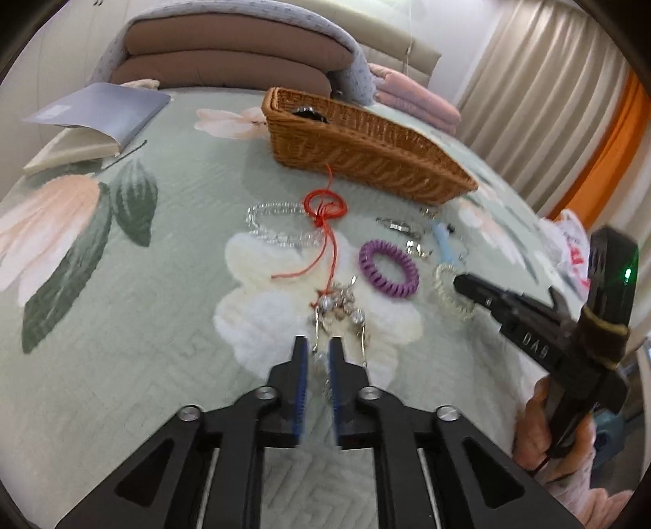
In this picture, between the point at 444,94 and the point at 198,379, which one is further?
the point at 444,94

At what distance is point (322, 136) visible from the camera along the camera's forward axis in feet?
0.682

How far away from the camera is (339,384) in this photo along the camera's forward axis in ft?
0.283

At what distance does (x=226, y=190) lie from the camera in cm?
19.9

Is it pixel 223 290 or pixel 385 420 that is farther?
pixel 223 290

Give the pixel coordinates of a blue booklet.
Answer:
(98, 112)

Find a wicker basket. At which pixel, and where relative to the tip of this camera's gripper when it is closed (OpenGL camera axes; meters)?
(366, 147), offset (0.045, 0.161, -0.085)

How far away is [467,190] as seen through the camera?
10.70 inches

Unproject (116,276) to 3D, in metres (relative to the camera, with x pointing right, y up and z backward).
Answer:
(-0.129, 0.002, -0.121)

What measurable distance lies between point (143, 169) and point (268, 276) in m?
0.180

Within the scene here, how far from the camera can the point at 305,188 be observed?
0.237 metres

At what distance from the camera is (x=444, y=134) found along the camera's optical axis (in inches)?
46.27

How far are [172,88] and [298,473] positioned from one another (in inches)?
28.91

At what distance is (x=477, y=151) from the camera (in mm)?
1598

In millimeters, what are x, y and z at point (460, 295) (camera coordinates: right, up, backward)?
(129, -16, -206)

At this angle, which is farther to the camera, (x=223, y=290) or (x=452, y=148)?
(x=452, y=148)

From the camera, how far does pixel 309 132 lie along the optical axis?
204mm

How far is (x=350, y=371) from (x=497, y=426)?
0.520ft

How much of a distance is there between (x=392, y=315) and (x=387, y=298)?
1.5 centimetres
